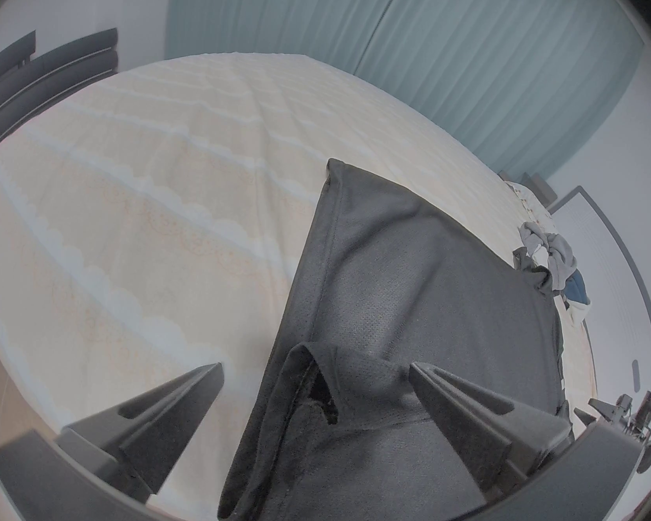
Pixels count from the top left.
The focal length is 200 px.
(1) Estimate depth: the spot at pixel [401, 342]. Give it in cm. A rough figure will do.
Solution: ~13 cm.
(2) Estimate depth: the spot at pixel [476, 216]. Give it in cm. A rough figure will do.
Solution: ~34 cm.
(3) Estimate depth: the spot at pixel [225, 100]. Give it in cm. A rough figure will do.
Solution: ~23 cm.
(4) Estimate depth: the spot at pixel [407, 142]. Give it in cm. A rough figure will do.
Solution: ~40 cm.
